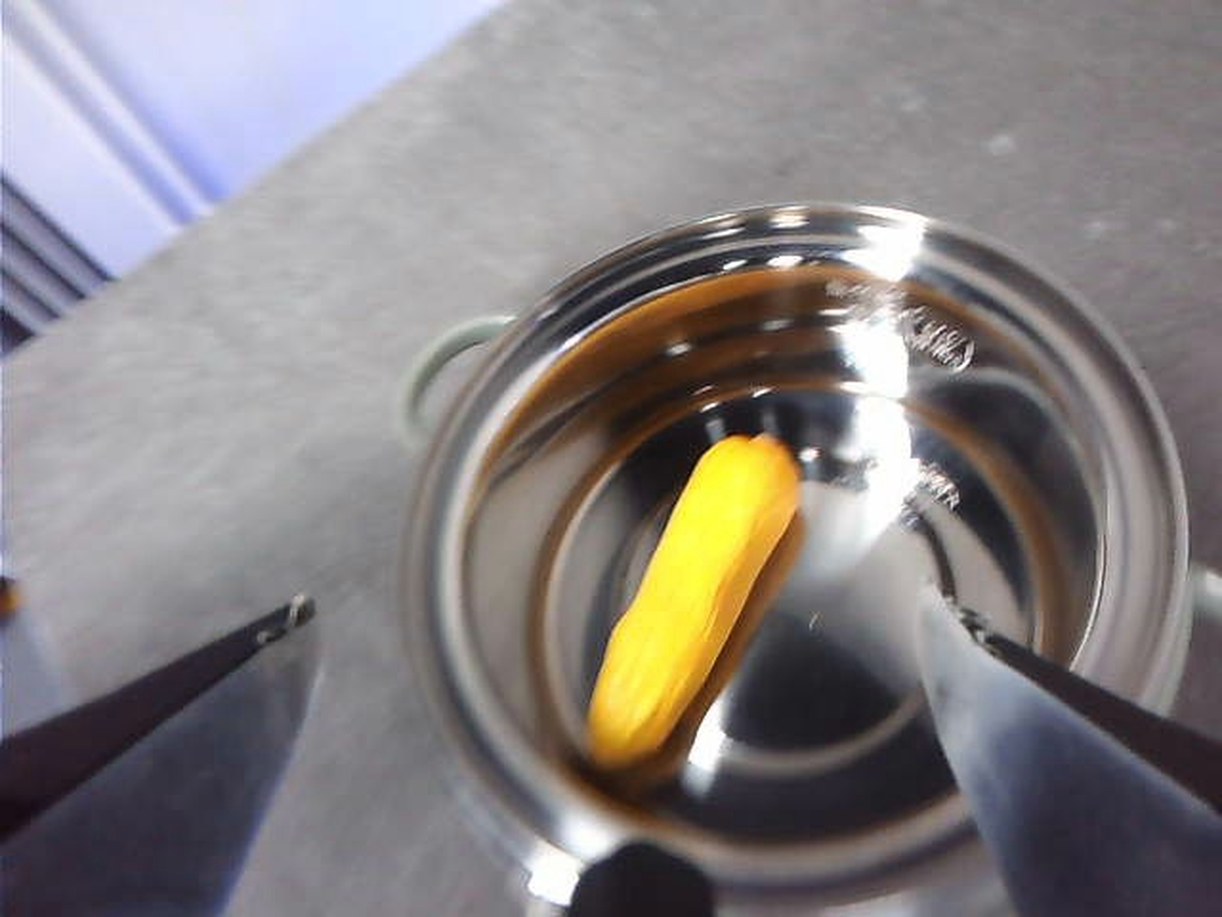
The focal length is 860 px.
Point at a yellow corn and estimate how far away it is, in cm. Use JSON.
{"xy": [690, 595], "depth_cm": 30.6}
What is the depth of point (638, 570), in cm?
35.9
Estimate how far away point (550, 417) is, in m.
0.33
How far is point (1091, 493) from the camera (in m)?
0.26
